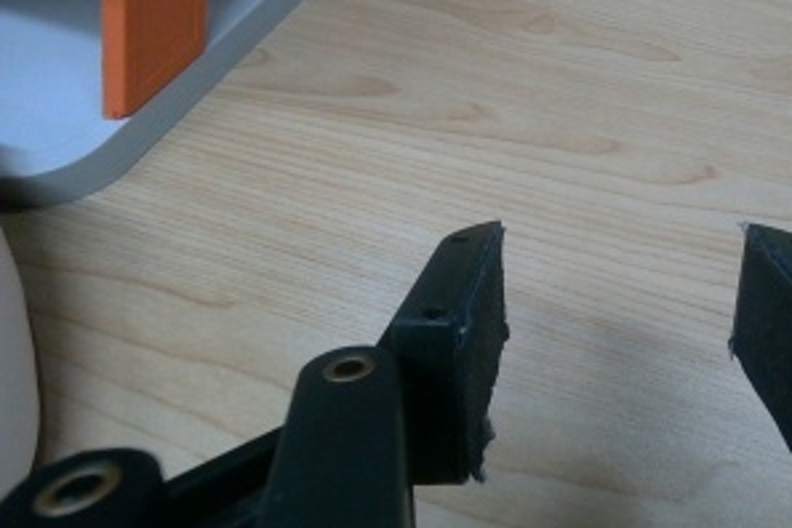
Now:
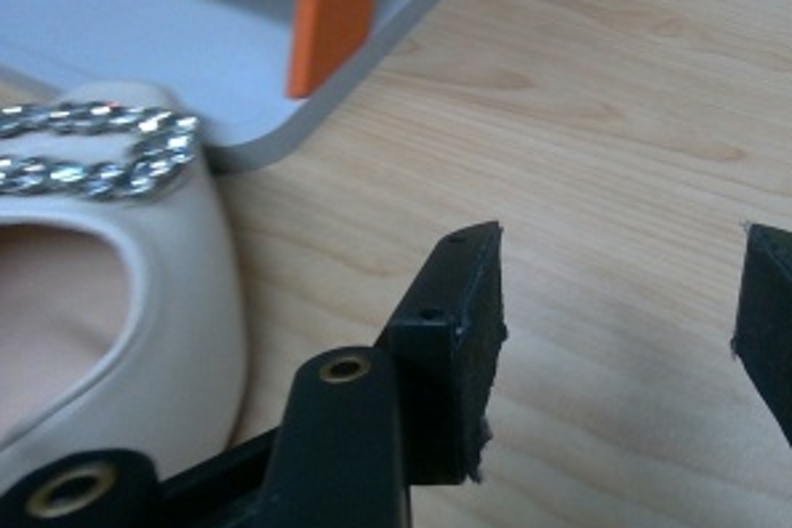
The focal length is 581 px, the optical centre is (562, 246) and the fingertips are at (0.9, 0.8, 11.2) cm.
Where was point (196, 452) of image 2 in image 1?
out of view
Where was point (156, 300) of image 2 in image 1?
out of view
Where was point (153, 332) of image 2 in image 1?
out of view
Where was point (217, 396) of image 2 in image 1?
out of view
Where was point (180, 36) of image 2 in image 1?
out of view
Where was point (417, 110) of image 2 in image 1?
[266, 124]
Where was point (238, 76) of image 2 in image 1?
[40, 95]
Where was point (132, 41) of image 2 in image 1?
out of view
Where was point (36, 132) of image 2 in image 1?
out of view
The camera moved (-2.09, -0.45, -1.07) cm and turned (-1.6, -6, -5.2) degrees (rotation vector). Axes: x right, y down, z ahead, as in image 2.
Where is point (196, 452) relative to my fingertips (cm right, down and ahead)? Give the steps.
Match in image 1: out of view, so can't triangulate
Depth: about 12.8 cm
Right of the camera = (x - centre x) * depth / focal length = (196 - 562) * 12.8 / 581 = -8.1 cm
Down from the camera = (y - centre y) * depth / focal length = (452 - 246) * 12.8 / 581 = 4.5 cm
From the fingertips = (right, down, depth) - fingertips = (-8.1, 4.5, 12.8) - (0.9, 0.8, 11.2) = (-9.0, 3.7, 1.6) cm
Between the fingers? no
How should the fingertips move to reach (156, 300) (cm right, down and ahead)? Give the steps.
Match in image 1: out of view, so can't triangulate
Depth: about 12.1 cm
Right of the camera = (x - centre x) * depth / focal length = (156 - 562) * 12.1 / 581 = -8.5 cm
Down from the camera = (y - centre y) * depth / focal length = (300 - 246) * 12.1 / 581 = 1.1 cm
From the fingertips = (right, down, depth) - fingertips = (-8.5, 1.1, 12.1) - (0.9, 0.8, 11.2) = (-9.4, 0.3, 0.9) cm
Between the fingers? no
